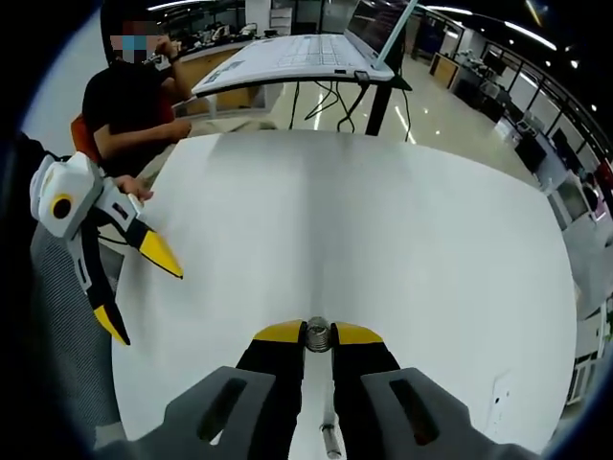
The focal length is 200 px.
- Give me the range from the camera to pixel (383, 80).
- About 188 mm from the camera.
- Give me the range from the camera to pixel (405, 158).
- About 323 mm from the camera.
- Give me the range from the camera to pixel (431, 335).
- About 190 mm from the camera.
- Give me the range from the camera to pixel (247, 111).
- About 1680 mm from the camera.
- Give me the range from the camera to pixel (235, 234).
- About 237 mm from the camera.
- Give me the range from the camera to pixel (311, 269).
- About 223 mm from the camera.
